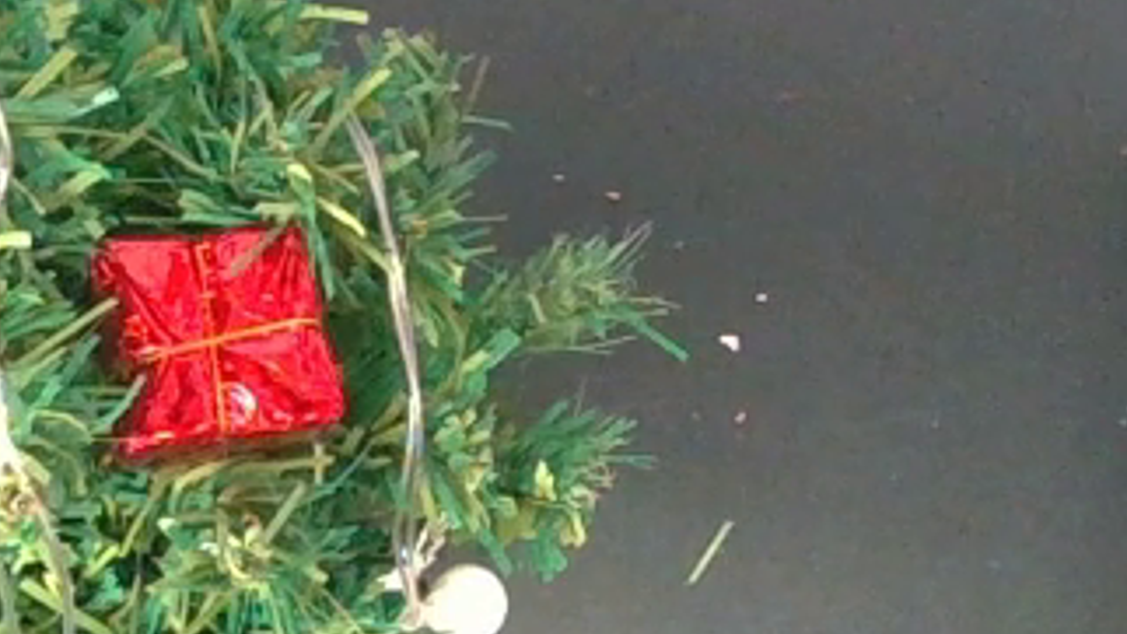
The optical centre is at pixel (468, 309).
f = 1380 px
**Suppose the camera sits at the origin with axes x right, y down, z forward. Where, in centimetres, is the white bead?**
[-0.1, 5.6, 25.8]

